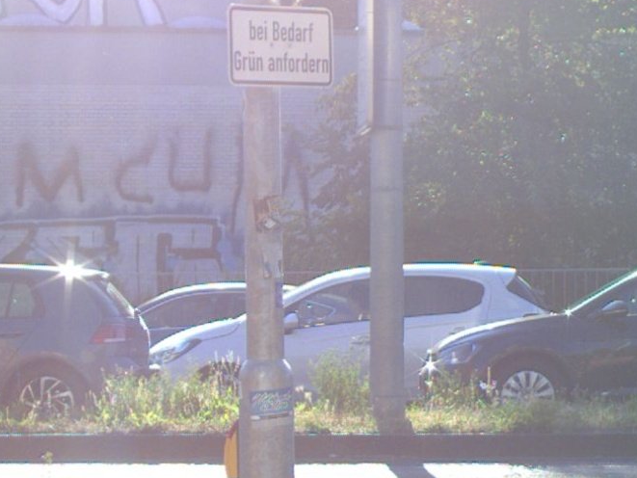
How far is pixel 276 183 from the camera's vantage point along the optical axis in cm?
5117

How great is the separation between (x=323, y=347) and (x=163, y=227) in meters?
21.3

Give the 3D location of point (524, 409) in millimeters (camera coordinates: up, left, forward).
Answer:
(-1209, -1477, 23637)

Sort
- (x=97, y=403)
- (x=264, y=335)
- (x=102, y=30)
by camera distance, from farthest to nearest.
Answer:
(x=102, y=30)
(x=264, y=335)
(x=97, y=403)

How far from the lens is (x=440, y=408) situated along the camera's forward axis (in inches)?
953

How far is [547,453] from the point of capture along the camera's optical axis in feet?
74.5

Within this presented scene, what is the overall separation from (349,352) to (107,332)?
3950 mm

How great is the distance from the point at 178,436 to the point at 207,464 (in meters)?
0.67

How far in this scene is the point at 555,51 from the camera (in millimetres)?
41272

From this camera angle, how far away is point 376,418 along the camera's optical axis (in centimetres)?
2387

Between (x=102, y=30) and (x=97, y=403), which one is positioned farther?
(x=102, y=30)

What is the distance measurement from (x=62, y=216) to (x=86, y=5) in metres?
3.75

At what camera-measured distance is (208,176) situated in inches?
2006

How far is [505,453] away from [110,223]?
28.3 m

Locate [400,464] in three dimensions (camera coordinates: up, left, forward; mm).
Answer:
(-1513, -552, 22233)

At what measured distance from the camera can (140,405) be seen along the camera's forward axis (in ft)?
78.3

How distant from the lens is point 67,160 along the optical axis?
50.4 m

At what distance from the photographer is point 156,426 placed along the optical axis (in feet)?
75.9

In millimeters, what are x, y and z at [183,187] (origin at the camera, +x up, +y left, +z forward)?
(791, 2074, 50811)

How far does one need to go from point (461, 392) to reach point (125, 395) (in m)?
2.98

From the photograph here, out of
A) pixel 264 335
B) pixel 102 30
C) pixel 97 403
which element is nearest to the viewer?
pixel 97 403
